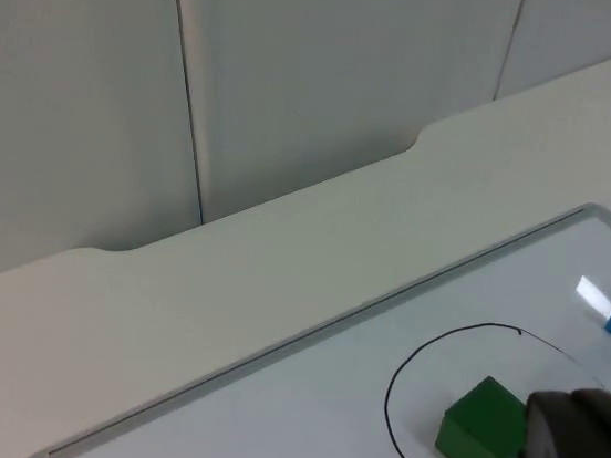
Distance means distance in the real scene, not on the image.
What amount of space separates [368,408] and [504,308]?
0.541 ft

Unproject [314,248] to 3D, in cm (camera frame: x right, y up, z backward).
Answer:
(0.9, -1.9, -65.6)

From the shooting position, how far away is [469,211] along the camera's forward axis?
70.1cm

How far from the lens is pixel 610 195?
0.727 m

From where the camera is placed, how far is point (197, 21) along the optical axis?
56.9 centimetres

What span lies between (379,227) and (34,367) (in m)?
0.340

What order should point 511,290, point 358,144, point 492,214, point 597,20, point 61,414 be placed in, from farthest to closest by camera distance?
point 597,20 > point 358,144 > point 492,214 > point 511,290 > point 61,414

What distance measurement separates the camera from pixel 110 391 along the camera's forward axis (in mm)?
535

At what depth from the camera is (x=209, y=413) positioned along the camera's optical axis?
52.0 centimetres

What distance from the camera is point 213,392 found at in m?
0.534

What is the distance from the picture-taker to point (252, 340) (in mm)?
575

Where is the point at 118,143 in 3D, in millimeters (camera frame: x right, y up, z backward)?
(-166, 76, -611)

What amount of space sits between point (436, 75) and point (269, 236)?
0.278m

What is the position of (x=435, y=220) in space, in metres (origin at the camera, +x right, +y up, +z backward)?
(0.132, 0.008, -0.690)

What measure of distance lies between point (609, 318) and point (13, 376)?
1.656 feet

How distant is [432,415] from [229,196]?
32.7cm

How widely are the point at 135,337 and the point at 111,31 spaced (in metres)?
0.248

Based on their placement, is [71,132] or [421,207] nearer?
[71,132]

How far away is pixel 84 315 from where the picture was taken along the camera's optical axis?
0.589 m

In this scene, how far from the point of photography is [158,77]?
0.587m

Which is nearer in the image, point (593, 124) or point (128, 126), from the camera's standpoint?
point (128, 126)

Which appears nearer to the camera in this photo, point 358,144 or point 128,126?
point 128,126

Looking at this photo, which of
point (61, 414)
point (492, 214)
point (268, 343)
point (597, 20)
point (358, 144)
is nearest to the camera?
point (61, 414)
